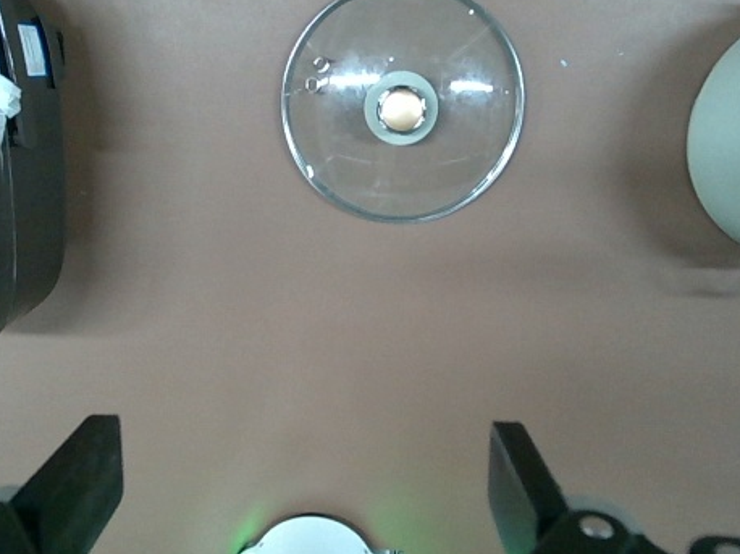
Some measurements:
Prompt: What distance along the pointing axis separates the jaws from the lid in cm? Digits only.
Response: 42.3

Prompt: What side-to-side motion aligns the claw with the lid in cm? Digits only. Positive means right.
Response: 6.3

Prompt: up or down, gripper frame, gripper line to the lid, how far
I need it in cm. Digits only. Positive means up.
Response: 13.5

